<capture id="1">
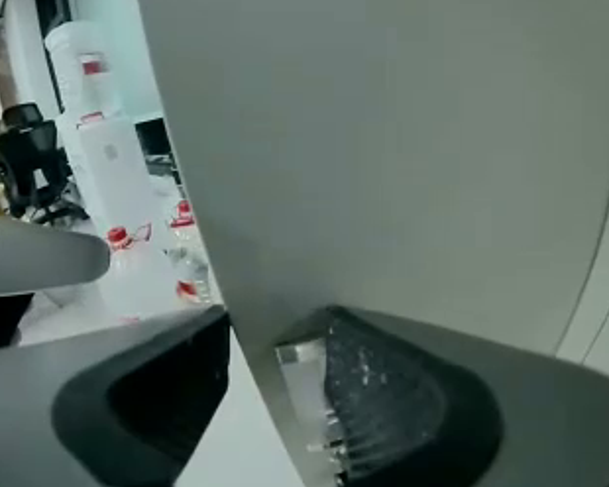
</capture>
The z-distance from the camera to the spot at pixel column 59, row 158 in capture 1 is 1.91 metres.
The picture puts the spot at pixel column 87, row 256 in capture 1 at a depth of 0.12 metres.
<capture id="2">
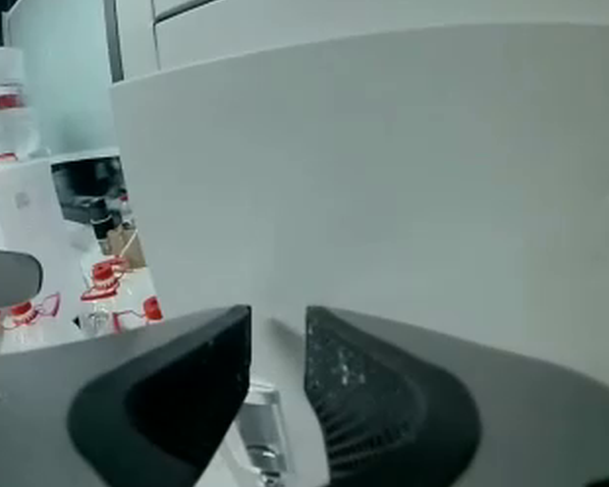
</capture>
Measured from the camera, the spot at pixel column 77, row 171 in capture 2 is 1.81 metres away.
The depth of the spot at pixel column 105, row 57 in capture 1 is 0.99 metres.
